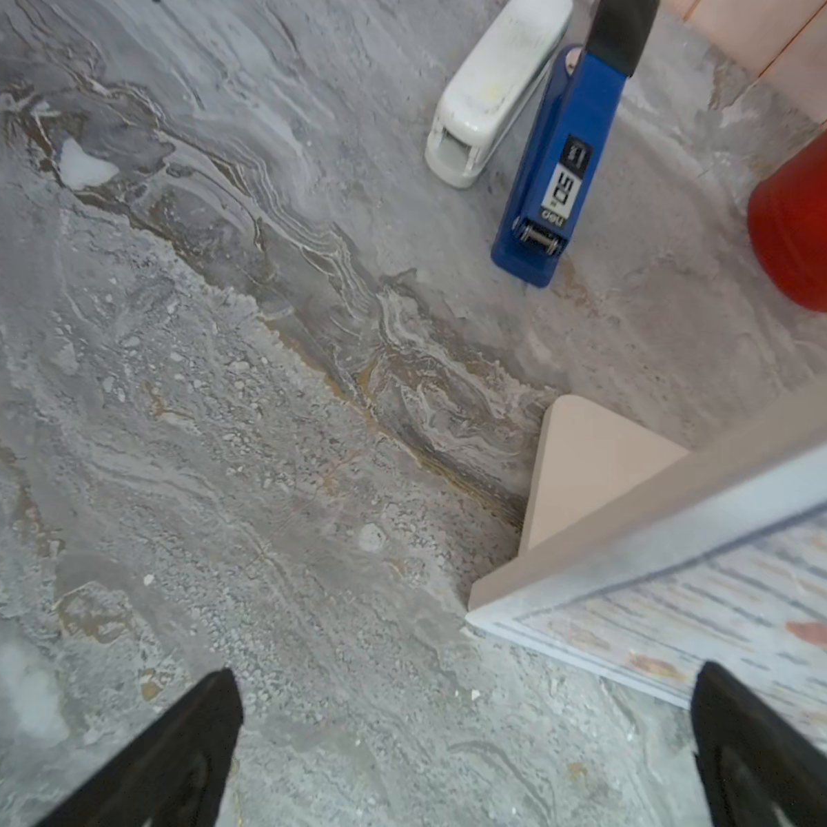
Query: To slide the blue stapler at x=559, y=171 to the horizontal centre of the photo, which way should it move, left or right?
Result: left
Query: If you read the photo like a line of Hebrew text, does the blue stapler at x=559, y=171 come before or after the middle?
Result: before
